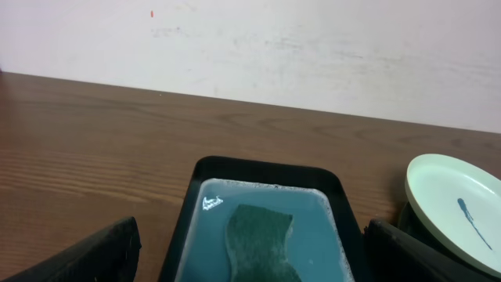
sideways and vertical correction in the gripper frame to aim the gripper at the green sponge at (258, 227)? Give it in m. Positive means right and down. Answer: (0.01, 0.13)
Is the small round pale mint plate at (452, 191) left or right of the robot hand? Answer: right
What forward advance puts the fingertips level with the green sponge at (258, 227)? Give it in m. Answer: 0.13
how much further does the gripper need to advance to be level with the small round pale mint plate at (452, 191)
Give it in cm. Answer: 23
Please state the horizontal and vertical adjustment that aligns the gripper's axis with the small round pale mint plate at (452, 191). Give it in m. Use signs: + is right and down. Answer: (0.29, 0.15)
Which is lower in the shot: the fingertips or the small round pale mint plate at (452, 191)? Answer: the fingertips
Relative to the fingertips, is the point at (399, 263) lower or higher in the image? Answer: lower
